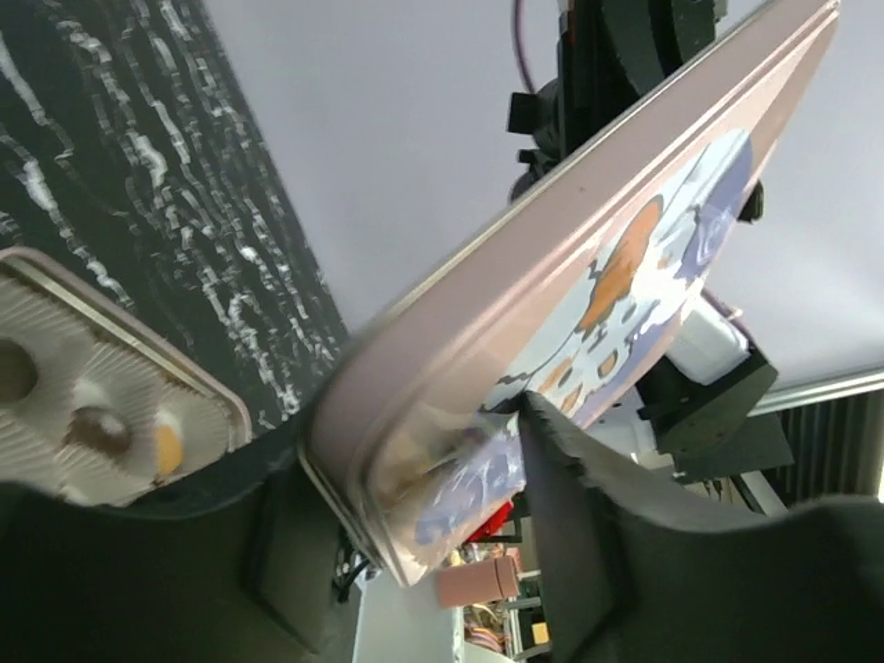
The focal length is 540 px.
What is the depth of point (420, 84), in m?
0.68
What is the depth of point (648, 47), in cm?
23.3
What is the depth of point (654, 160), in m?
0.11
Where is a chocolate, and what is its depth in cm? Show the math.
Pixel: (20, 376)
Edges: (19, 344), (19, 401)
Size in pixels = 401 - 344 = 57 px
Real size: about 2.6 cm
Distance = focal length * real size / size in pixels = 540 * 2.6 / 57 = 24.6 cm
